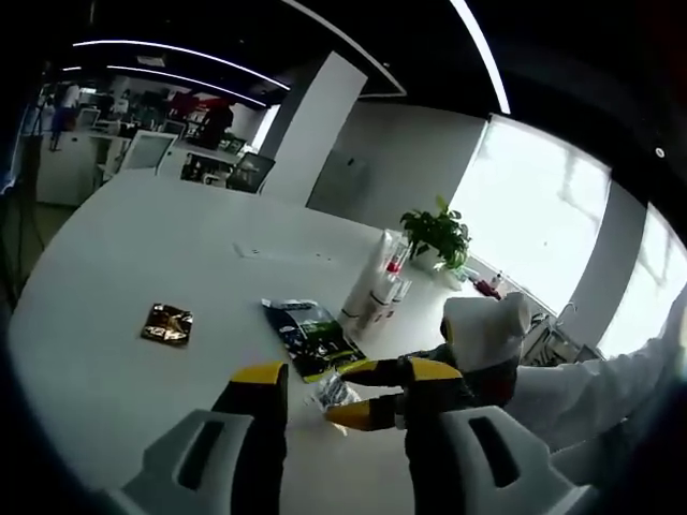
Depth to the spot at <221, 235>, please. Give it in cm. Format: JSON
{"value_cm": 48.5}
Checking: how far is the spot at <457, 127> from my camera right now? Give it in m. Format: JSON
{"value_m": 2.341}
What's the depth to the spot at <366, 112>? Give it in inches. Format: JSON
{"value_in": 132.4}
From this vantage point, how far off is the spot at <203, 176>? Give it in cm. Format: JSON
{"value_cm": 180.1}
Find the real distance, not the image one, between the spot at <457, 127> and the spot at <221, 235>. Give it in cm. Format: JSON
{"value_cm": 303.3}
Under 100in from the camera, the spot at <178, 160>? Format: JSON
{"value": true}
